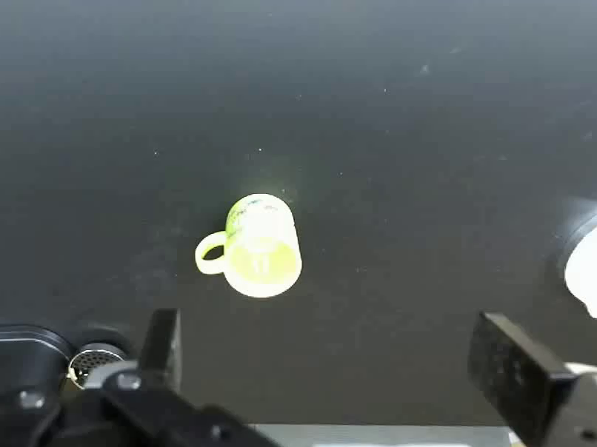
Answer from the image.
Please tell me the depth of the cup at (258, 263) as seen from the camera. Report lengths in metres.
0.650
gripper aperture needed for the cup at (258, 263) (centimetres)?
10.8
